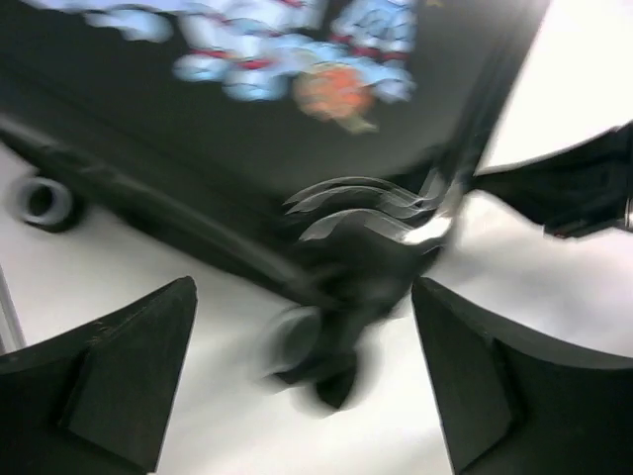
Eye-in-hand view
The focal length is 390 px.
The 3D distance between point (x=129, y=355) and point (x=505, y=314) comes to 462 mm.
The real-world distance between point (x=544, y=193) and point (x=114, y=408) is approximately 352 mm.
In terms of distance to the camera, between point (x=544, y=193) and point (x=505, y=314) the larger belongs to point (x=505, y=314).
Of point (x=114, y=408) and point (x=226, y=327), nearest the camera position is point (x=114, y=408).
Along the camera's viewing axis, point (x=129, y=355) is 98 mm out.
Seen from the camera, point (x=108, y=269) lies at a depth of 416 mm.
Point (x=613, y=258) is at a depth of 499 mm.
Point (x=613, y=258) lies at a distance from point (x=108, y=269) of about 617 mm.
